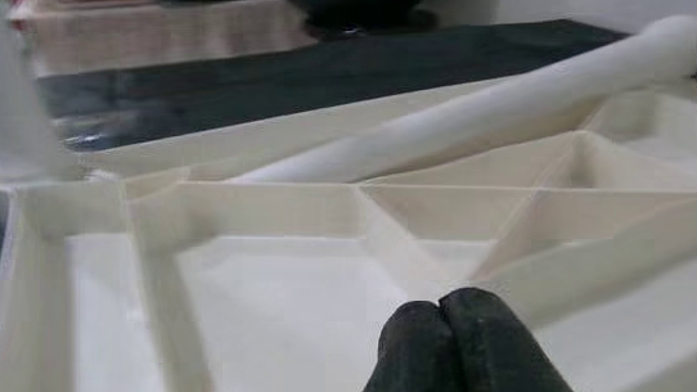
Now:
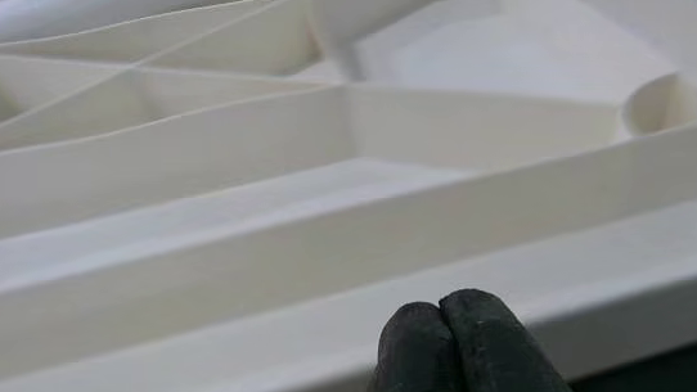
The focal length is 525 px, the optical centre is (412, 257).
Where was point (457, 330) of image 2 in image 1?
on the gripper
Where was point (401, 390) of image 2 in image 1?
on the gripper
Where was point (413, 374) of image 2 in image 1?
on the gripper
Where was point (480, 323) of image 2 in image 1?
on the gripper
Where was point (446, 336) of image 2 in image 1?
on the gripper
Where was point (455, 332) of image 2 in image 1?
on the gripper
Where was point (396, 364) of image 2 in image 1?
on the gripper
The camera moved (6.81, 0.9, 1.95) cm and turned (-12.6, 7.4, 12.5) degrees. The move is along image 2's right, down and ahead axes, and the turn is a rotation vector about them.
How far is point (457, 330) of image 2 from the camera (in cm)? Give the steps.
Same point in image 1: it moves with the camera, so can't triangulate
Estimated depth ≈ 8.0 cm
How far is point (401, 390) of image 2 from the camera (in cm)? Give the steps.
Same point in image 1: it moves with the camera, so can't triangulate
Estimated depth ≈ 6.6 cm
